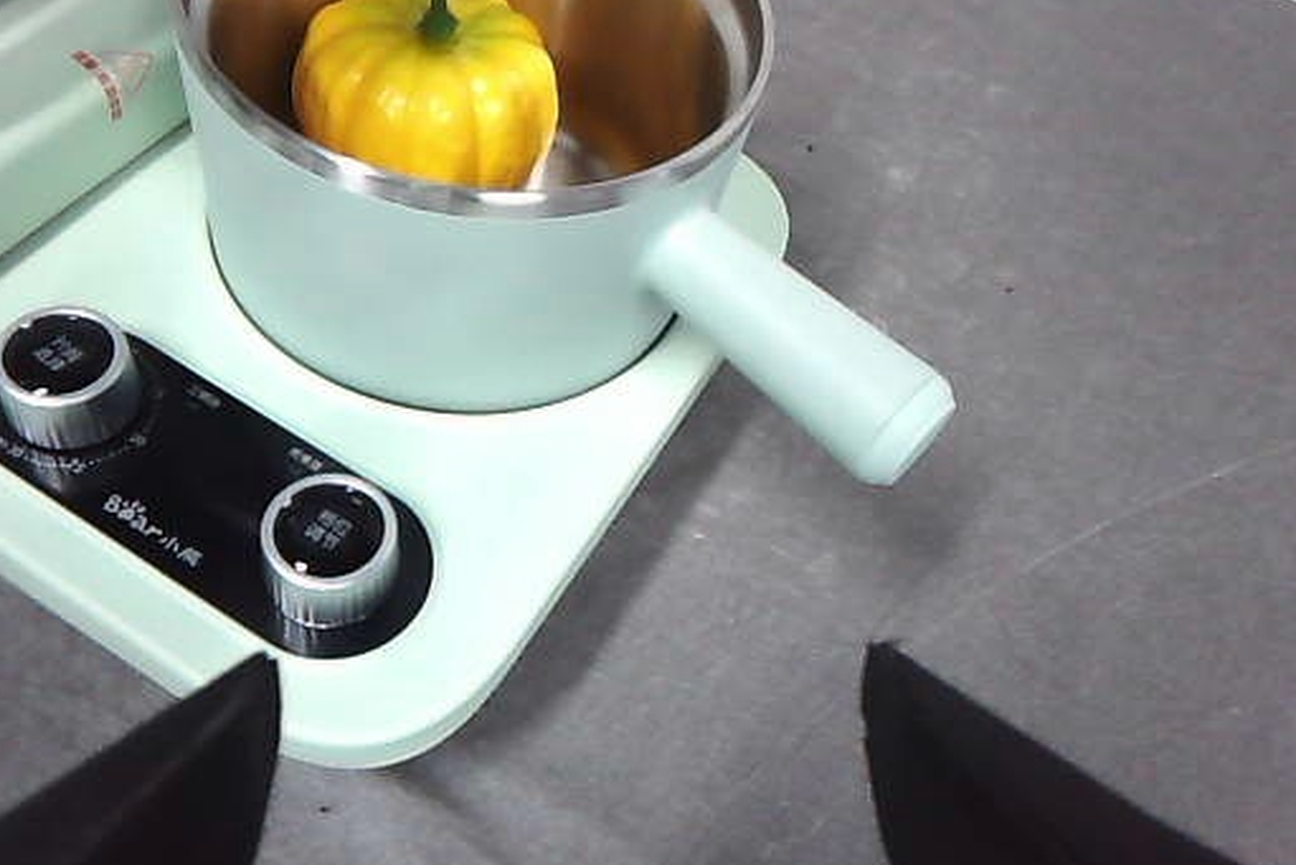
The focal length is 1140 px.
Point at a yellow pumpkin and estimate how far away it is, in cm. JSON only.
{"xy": [422, 79], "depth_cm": 32.9}
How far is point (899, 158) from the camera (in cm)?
50.8
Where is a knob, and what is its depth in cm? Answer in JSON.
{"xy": [67, 376], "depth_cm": 28.9}
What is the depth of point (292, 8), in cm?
34.3
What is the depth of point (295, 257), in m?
0.294
